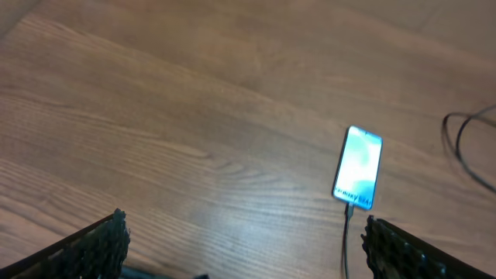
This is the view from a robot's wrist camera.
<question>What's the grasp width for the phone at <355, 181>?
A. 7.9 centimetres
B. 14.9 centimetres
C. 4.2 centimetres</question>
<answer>A. 7.9 centimetres</answer>
